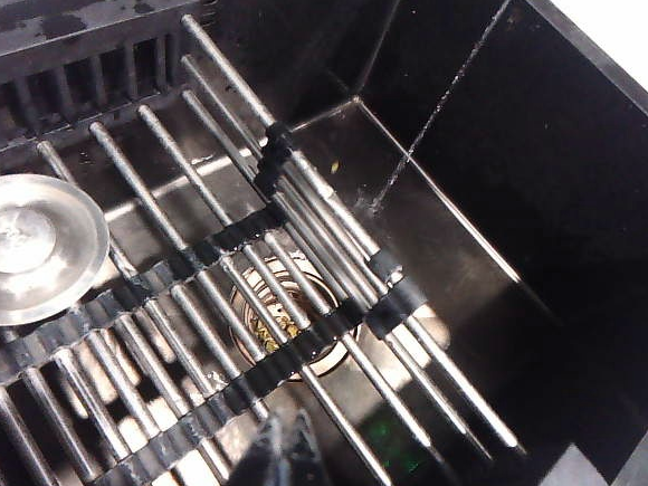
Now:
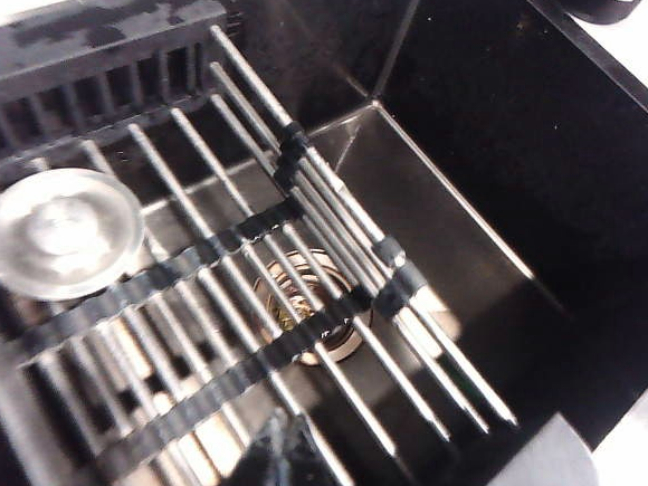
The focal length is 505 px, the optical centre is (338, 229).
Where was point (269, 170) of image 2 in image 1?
[249, 174]
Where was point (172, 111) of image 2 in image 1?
[139, 108]
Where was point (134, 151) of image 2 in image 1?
[97, 152]
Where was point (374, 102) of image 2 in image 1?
[355, 98]
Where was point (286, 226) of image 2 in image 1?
[268, 235]
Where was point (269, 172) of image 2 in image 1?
[249, 176]
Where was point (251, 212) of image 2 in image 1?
[229, 221]
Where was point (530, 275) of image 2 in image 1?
[515, 277]
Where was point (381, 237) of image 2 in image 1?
[375, 250]
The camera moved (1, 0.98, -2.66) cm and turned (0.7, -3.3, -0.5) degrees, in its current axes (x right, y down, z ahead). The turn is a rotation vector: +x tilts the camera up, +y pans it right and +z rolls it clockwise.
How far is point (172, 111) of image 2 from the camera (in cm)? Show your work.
Same point in image 1: (139, 108)
Lens distortion: small
Corrected for the turn = (139, 108) rotated by (-0.7, 3.3, 0.5) degrees = (173, 115)
Parallax in y = 115 − 111 = 4 px, too small to triangulate
Estimated depth ≈ 36.9 cm
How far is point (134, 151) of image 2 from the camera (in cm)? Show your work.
Same point in image 1: (97, 152)
Lens distortion: small
Corrected for the turn = (97, 152) rotated by (-0.7, 3.3, 0.5) degrees = (133, 158)
Parallax in y = 158 − 151 = 7 px, too small to triangulate
Estimated depth ≈ 38.8 cm
